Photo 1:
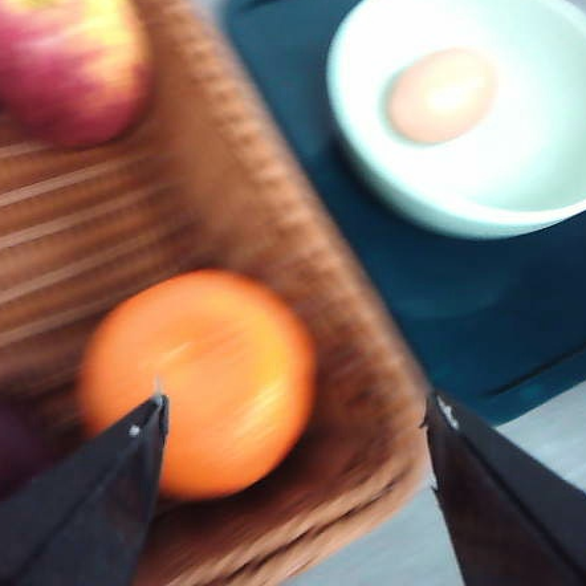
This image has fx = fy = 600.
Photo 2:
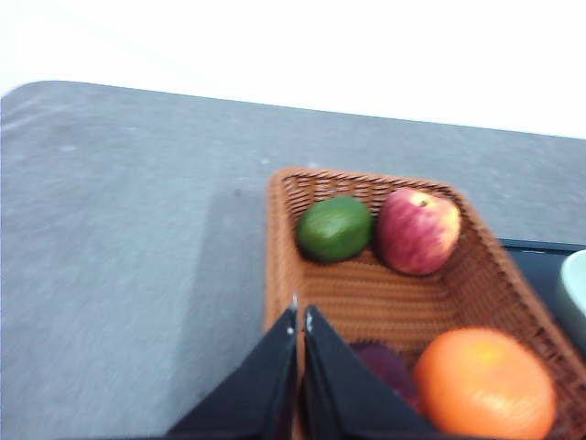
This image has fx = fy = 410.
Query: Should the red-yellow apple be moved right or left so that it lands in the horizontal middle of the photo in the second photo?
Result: left
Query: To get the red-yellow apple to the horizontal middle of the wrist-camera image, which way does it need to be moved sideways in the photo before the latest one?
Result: right
